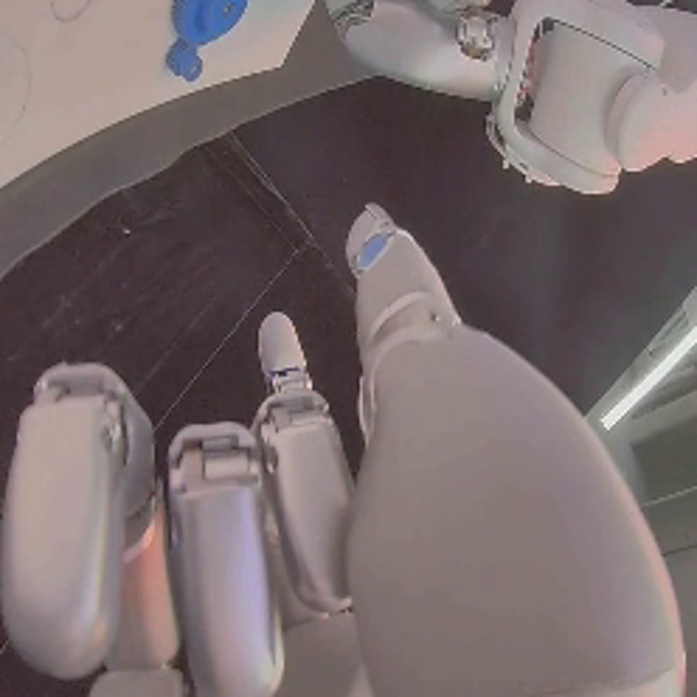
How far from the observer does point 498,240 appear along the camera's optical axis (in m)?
0.968

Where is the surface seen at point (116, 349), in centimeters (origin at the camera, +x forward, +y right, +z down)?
(67.7, -45.6, -0.4)

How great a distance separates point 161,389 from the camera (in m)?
0.716

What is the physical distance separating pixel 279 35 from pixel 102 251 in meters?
0.570

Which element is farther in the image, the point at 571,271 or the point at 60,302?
the point at 571,271

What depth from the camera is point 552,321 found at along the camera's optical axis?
1.034 metres

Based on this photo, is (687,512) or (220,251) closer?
(220,251)

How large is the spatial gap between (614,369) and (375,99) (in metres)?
0.996

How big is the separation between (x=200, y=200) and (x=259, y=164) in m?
0.199

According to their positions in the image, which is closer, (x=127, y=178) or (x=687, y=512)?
(x=127, y=178)

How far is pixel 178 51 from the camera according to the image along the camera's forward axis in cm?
21.0

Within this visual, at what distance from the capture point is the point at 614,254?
92.4cm

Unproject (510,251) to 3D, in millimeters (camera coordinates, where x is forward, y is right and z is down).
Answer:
(976, 440, -220)

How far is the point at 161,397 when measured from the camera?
713 mm

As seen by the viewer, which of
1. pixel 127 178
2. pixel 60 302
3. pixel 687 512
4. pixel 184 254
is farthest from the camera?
pixel 687 512

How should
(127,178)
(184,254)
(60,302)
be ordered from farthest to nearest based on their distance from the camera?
(184,254), (60,302), (127,178)

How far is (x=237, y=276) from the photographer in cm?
87.0

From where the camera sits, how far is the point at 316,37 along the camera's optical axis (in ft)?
1.203

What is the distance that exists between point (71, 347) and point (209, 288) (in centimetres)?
31.1

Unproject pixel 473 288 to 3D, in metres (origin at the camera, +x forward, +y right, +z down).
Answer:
(1.032, 0.350, -0.140)

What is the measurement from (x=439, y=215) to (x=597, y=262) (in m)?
0.482

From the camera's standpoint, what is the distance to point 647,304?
0.960 meters

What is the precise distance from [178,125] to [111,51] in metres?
0.122
